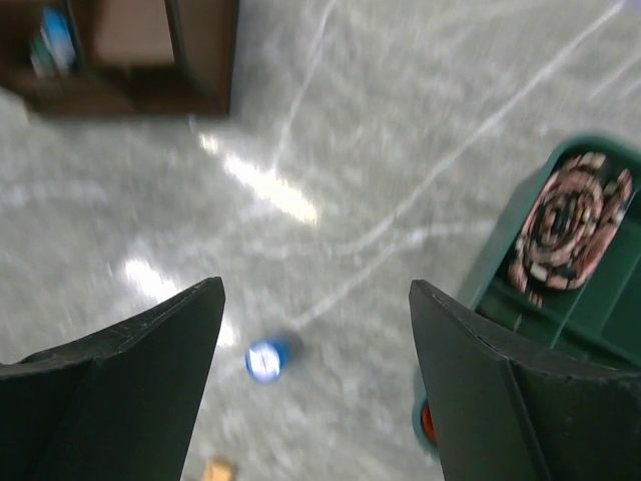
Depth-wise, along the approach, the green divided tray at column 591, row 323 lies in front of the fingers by 7.3 cm.
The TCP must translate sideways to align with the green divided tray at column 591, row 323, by 22.2 cm to the right.
